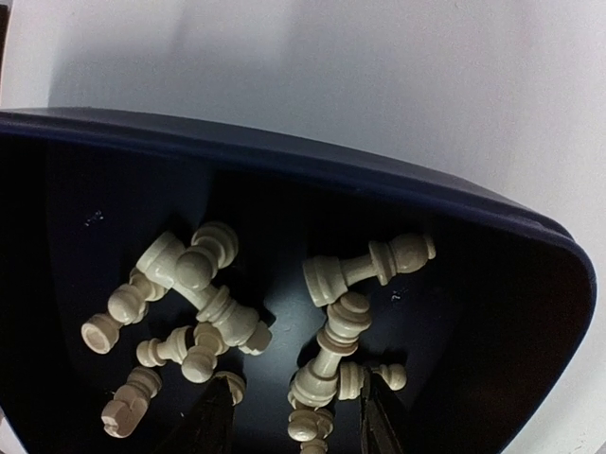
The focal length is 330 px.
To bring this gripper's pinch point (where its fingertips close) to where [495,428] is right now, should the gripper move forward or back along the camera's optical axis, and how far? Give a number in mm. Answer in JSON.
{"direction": "back", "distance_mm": 28}

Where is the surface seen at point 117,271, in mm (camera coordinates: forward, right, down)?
(122, -75, 19)

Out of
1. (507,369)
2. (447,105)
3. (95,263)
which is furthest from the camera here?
(95,263)

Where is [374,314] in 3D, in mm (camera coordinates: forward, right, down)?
(116, 29, 32)

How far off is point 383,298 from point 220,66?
9.9cm

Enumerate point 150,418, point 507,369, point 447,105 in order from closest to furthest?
1. point 507,369
2. point 447,105
3. point 150,418

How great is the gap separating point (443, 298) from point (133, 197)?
12.2 centimetres

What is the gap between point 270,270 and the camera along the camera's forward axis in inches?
4.50

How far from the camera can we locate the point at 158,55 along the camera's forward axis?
0.097 m

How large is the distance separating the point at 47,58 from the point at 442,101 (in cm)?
15.8

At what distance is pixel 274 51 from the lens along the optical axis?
3.70 inches

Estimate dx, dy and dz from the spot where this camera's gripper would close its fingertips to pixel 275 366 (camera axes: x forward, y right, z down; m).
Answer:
(0.035, -0.008, 0.006)

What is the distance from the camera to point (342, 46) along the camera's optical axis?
92 millimetres

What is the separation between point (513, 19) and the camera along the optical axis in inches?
3.18

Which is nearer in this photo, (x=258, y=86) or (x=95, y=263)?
(x=258, y=86)

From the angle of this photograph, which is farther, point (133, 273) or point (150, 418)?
point (150, 418)

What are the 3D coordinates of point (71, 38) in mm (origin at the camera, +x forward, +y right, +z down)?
(95, -92, -78)

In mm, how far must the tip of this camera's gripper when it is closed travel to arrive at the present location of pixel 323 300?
31

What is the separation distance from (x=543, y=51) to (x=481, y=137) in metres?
0.045

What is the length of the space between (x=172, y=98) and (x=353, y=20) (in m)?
0.066

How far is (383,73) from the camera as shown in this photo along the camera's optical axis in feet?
0.306

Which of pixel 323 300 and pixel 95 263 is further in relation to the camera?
pixel 95 263

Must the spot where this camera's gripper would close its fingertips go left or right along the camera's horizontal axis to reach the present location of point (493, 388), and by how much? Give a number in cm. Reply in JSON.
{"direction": "right", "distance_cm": 5.8}

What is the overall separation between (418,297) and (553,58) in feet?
0.346

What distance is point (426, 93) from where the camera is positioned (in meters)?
0.094

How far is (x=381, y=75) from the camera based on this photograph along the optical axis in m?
0.093

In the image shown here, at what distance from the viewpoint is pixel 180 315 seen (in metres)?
0.125
